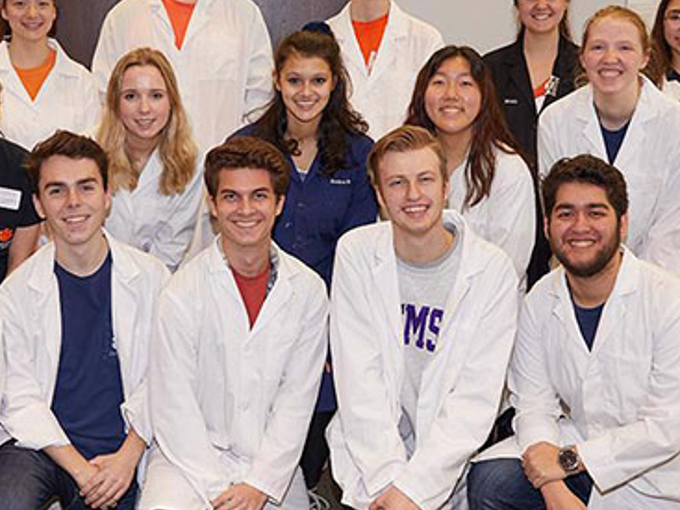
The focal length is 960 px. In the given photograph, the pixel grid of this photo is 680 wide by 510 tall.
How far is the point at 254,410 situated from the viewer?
2.56 meters

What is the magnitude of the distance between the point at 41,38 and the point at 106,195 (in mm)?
993

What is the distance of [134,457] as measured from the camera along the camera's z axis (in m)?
2.53

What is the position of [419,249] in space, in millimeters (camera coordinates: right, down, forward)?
(207, -15, 2563)

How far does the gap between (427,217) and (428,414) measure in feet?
1.70

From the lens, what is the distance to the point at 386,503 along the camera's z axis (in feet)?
7.96

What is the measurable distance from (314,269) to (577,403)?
838 mm

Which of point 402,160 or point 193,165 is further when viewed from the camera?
point 193,165

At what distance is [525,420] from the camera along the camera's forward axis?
2595 millimetres

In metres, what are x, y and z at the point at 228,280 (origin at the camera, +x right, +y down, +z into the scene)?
(-0.30, 0.07, 2.54)

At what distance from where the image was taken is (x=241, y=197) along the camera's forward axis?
2492 mm

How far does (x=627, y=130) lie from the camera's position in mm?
3056

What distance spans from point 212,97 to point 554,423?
171 centimetres

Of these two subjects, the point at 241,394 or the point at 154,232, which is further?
the point at 154,232

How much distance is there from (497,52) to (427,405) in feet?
5.12

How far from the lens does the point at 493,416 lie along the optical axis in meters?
2.55

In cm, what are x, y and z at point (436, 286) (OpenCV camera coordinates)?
(25, 8, 258)

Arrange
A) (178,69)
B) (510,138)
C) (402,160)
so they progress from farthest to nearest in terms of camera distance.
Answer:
(178,69), (510,138), (402,160)

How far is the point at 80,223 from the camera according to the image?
2.51 meters

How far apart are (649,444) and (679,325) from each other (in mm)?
297

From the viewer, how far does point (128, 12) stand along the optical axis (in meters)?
3.47

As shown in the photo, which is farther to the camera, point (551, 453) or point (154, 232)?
point (154, 232)

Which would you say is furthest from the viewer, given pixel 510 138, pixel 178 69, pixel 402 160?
pixel 178 69
